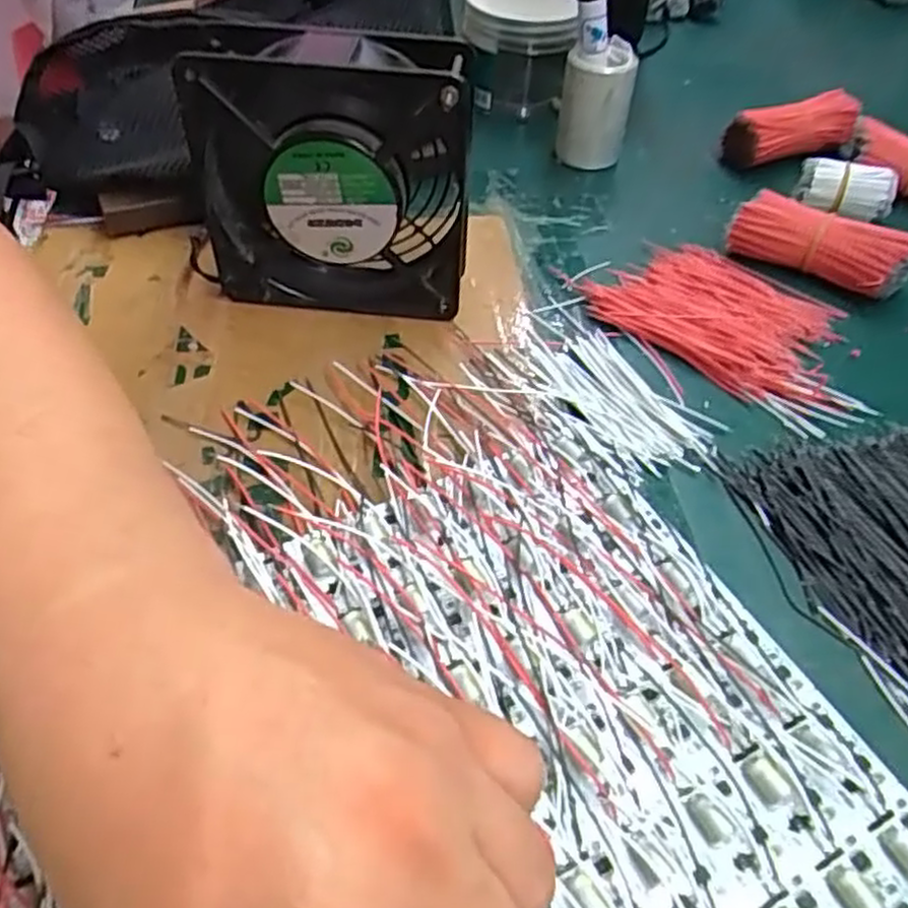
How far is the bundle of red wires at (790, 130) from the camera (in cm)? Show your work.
Opposite edges: (721, 146), (861, 113)
Physical size ≈ 9.5 cm
Size in the image = √((861 − 721)² + (146 − 113)²) = 144 px
Focal length ≈ 760 px
Depth = focal length × physical size / size in the image = 760 × 9.5 / 144 = 50.1 cm
